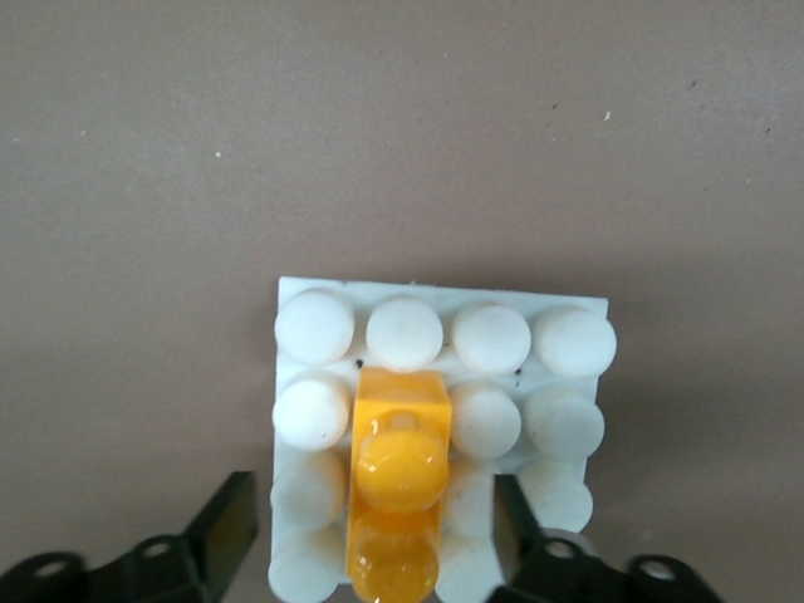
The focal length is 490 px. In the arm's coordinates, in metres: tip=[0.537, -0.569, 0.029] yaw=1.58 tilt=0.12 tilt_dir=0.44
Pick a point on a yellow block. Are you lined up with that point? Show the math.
Yellow block: pixel (403, 411)
Where the gripper would land: (375, 491)
Error right in the picture: about 0.010 m
Error up in the picture: about 0.030 m
Picture right, in the arm's axes = (cos(yaw), sin(yaw)) = (cos(1.58), sin(1.58)) = (-0.009, 1.000)
Picture up, in the arm's axes = (-sin(yaw), cos(yaw)) = (-1.000, -0.009)
Move = error right * picture right + error up * picture up = 0.010 * (-0.009, 1.000) + 0.030 * (-1.000, -0.009) = (-0.030, 0.010) m
Target = tip + move = (0.537, -0.569) + (-0.030, 0.010) = (0.507, -0.559) m
Length of the move = sqrt((-0.030)^2 + 0.010^2) = 0.032 m
Lined up (within 0.02 m)? 0.032 >= 0.02, so no
